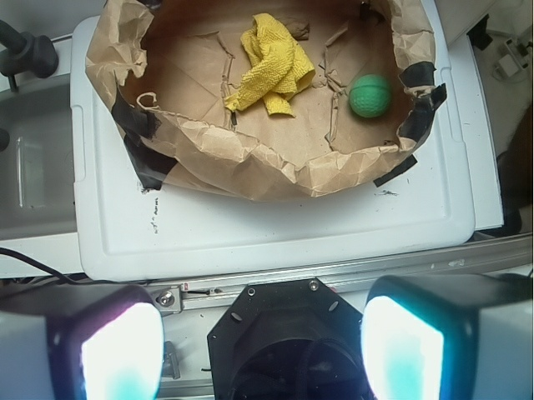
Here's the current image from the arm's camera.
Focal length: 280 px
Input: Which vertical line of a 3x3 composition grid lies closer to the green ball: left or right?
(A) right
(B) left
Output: (A) right
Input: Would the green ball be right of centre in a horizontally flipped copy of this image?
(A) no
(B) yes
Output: (A) no
